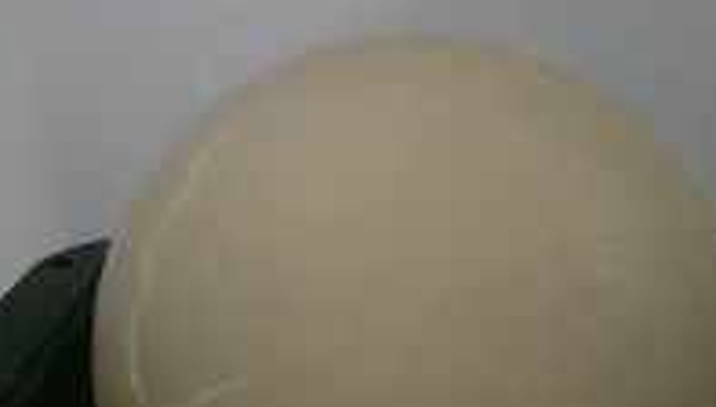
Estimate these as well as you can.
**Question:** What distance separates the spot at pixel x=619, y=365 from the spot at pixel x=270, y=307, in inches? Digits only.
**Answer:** 1.2

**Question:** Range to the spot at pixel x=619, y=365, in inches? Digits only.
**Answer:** 2.8

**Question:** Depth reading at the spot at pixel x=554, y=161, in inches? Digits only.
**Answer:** 2.9

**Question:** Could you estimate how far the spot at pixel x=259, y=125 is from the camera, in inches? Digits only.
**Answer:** 3.0

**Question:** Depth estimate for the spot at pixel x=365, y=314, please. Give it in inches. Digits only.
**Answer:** 2.7

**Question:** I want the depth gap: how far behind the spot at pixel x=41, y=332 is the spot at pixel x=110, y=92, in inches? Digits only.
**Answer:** 1.5

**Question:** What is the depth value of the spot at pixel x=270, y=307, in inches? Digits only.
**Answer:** 2.8

